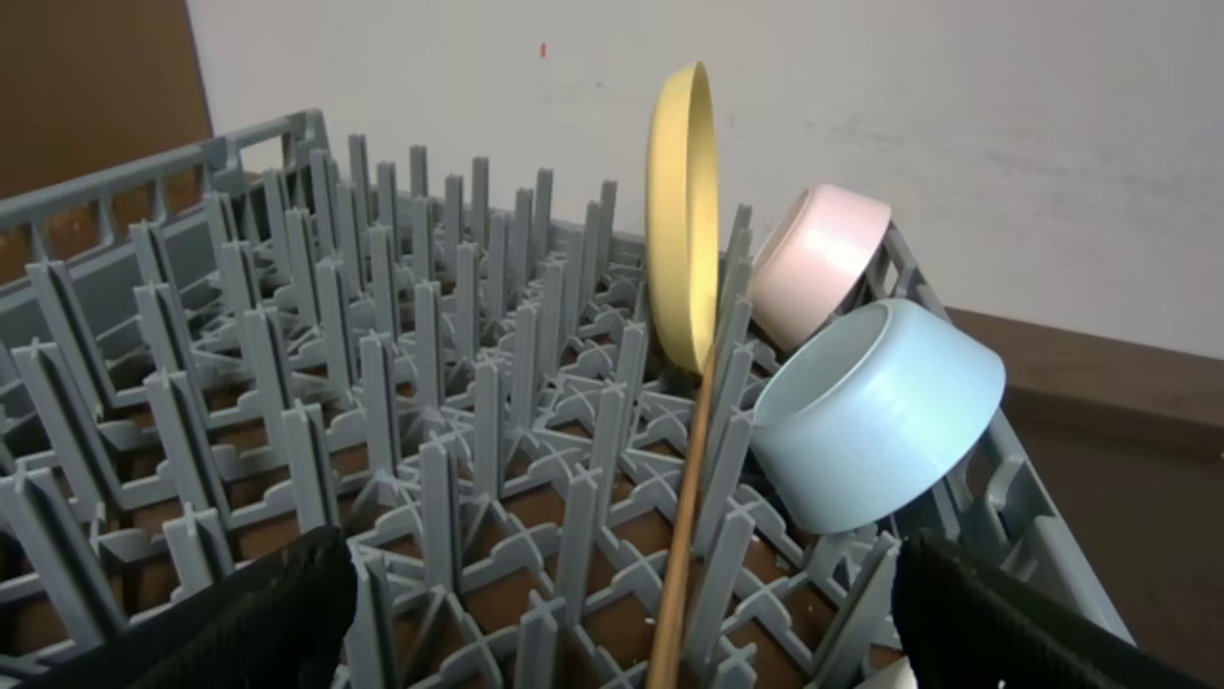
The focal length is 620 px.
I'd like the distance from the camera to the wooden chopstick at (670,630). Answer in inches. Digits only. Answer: 9.0
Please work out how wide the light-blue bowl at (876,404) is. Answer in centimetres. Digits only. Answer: 10.1
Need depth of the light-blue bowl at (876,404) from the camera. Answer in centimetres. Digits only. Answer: 24.1
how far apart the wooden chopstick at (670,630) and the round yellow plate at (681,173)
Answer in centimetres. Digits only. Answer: 19.8
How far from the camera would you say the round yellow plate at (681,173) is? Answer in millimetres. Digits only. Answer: 294
